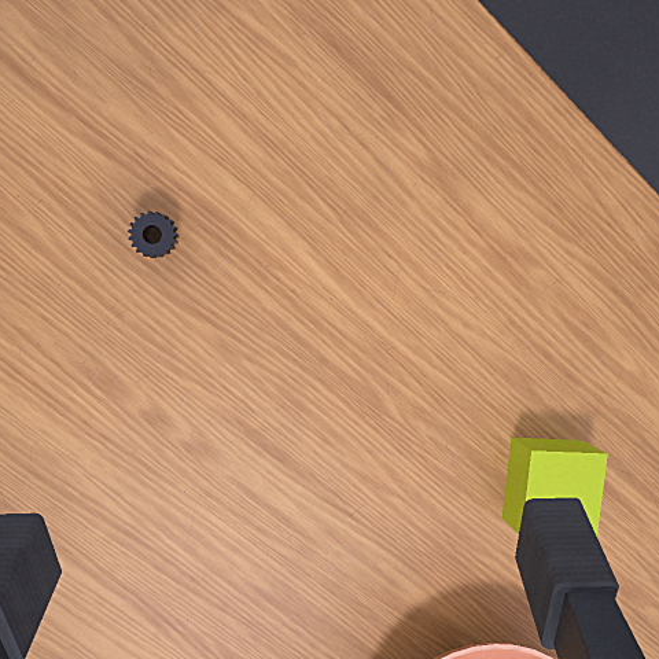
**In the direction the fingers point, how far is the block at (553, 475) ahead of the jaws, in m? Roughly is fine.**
Looks like 0.21 meters.

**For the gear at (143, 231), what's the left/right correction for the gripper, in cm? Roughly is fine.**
My estimate is 9 centimeters to the left.

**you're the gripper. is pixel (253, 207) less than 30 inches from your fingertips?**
Yes.

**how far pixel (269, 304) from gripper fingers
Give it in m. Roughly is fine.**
roughly 0.28 meters

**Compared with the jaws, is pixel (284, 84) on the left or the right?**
Left, that's it.

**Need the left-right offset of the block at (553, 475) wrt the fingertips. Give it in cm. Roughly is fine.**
Something like 14 centimeters to the right.

